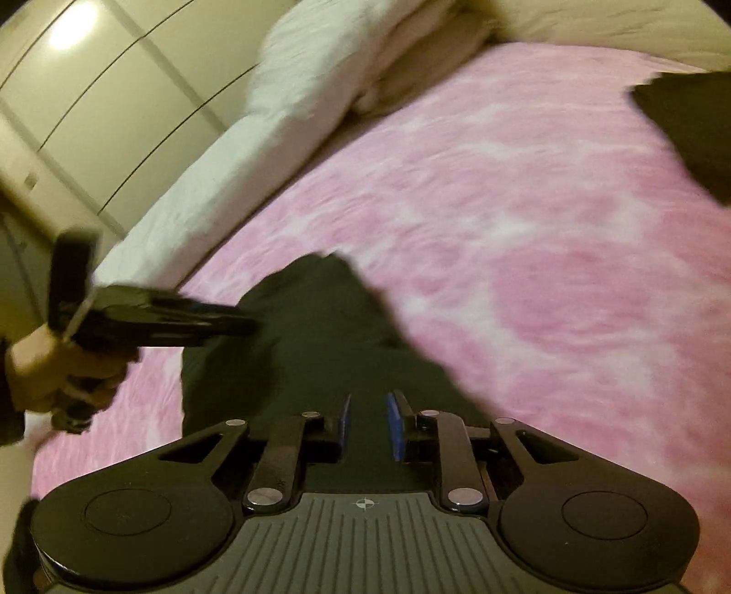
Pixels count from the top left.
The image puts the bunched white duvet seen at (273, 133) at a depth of 54.9 cm.
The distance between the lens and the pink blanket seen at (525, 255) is 25.6 cm.
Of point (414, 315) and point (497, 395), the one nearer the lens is point (497, 395).
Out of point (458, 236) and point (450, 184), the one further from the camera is point (450, 184).
